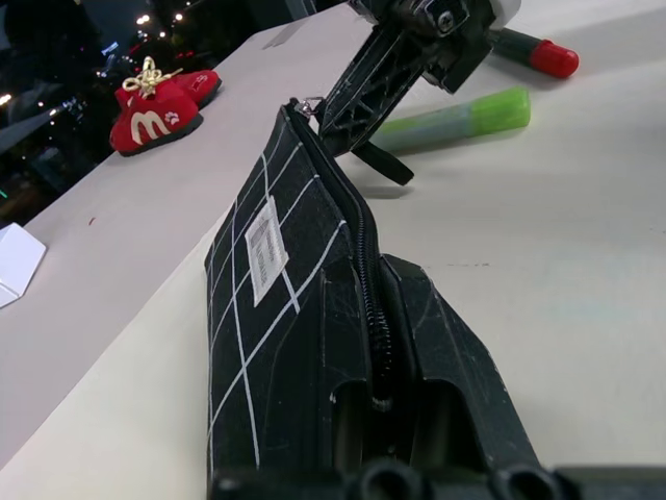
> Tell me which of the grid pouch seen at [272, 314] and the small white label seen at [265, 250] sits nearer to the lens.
grid pouch
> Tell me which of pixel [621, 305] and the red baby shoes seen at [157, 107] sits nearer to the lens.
pixel [621, 305]
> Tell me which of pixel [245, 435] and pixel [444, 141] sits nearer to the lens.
pixel [245, 435]
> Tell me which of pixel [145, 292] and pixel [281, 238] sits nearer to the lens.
pixel [281, 238]
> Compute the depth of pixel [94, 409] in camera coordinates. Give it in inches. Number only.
9.0
